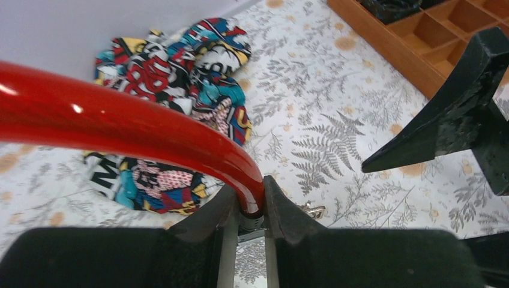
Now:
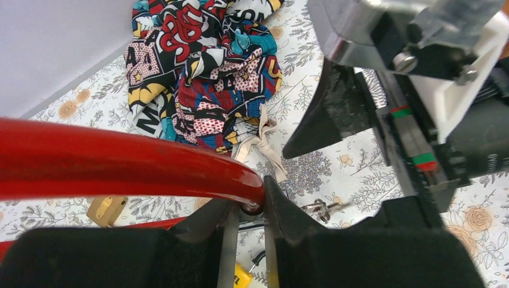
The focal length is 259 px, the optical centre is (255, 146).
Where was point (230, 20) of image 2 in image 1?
[198, 72]
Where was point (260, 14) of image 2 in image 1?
[228, 67]
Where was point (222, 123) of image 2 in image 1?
[190, 176]
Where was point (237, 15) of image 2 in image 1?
[206, 67]
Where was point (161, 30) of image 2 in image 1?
[125, 80]
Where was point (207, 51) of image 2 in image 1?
[175, 101]
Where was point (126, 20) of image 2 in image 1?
[87, 69]
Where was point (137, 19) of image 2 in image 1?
[100, 68]
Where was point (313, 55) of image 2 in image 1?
[281, 106]
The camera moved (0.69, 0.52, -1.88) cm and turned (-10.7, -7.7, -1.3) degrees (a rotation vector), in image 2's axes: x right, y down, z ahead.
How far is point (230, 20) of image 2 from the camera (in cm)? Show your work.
In image 1: (198, 72)
Lens distortion: small
With the camera's turn undone = (198, 72) rotated by (10.7, 7.7, 1.3) degrees = (233, 17)
Parallax in x = 233 - 230 = 3 px, too small to triangulate
Estimated depth ≈ 42.3 cm
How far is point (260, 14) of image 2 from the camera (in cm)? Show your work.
In image 1: (228, 67)
Lens distortion: small
With the camera's turn undone = (228, 67) rotated by (10.7, 7.7, 1.3) degrees = (265, 10)
Parallax in x = 265 - 260 = 5 px, too small to triangulate
Estimated depth ≈ 42.1 cm
